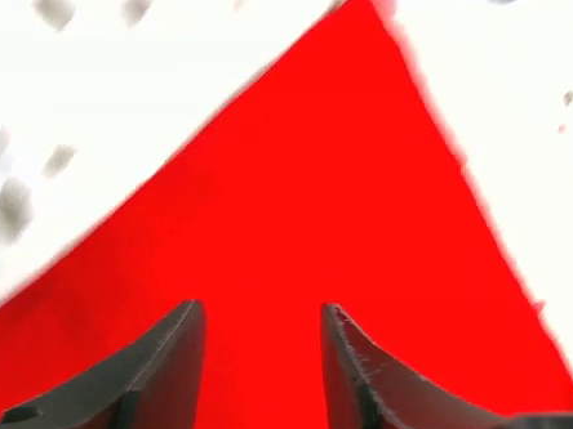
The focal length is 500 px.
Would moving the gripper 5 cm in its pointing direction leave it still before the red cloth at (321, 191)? Yes.
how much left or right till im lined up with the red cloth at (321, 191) Right 1.1 in.
